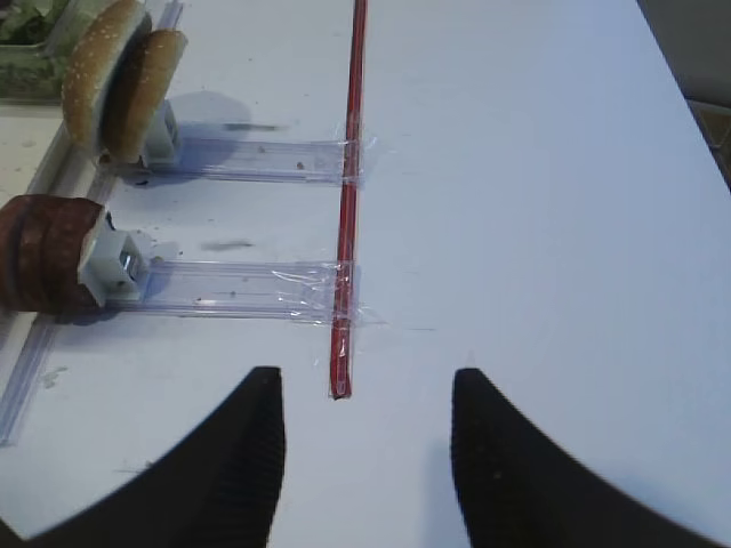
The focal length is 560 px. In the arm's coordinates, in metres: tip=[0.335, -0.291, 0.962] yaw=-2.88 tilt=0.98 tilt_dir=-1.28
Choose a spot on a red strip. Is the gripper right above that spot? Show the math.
Red strip: at (345, 230)
Where the gripper would land: (380, 537)
Gap right in the image ≈ -0.021 m
Gap up in the image ≈ 0.181 m
Image right, in the arm's axes = (cos(yaw), sin(yaw)) = (cos(-2.88), sin(-2.88)) = (-0.966, -0.259)
Image up, in the arm's axes = (-sin(yaw), cos(yaw)) = (0.259, -0.966)
Move = gap right × image right + gap up × image up = -0.021 × (-0.966, -0.259) + 0.181 × (0.259, -0.966) = (0.067, -0.169) m
Goal = tip + move = (0.335, -0.291) + (0.067, -0.169) = (0.402, -0.460) m
Length of the move = √(0.067² + (-0.169)²) = 0.182 m
Lined up (within 0.02 m)? 0.182 ≥ 0.02, so no
